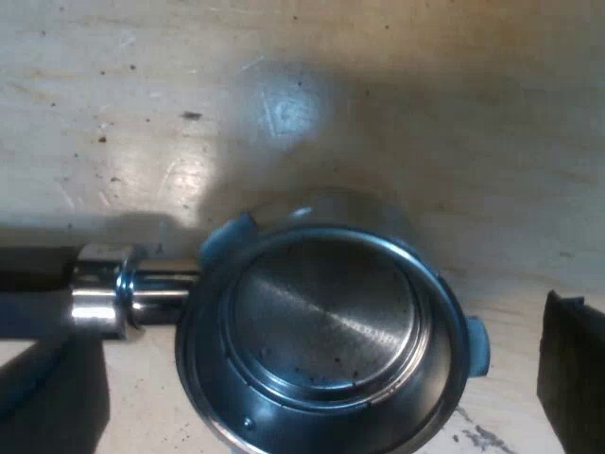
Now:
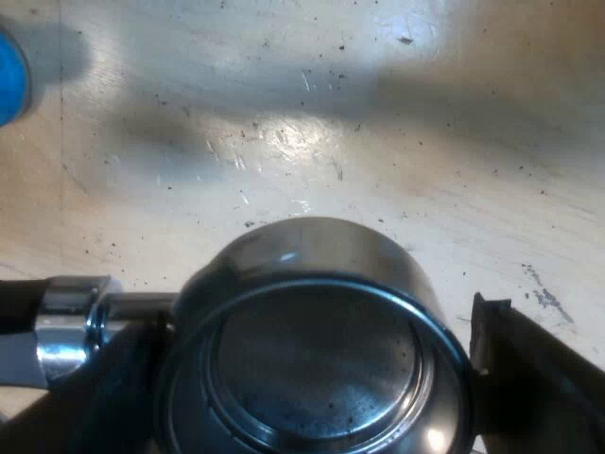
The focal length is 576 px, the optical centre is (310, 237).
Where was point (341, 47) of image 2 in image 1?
[101, 139]
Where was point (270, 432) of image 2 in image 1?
moved
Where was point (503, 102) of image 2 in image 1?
[352, 181]
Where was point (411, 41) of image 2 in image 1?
[198, 114]
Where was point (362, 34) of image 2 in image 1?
[125, 116]
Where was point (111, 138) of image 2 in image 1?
out of view
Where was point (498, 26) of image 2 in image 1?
[317, 75]
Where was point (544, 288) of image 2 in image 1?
[476, 425]
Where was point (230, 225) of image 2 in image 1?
hidden
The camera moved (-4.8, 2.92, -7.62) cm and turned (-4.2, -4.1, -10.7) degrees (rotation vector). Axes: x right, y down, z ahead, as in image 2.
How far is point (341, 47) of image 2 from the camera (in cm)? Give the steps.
In image 1: (101, 139)
Lens distortion: small
With the camera's turn undone = (101, 139) rotated by (4.2, 4.1, 10.7) degrees = (169, 64)
Shift in x = 169 − 341 = -172 px
Pixels from centre = 169 − 310 = -141 px
Depth = (focal length × move right − pixels from centre × move ahead) ÷ shift = (576 × (-4.8) − (-141) × (-7.62)) ÷ (-172) = (-2764.8 − 1074.42) ÷ (-172) = -3839.22 ÷ (-172) = 22.3 cm
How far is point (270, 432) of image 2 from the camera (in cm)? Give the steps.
In image 1: it moved, so can't triangulate
Estimated depth ≈ 12.7 cm
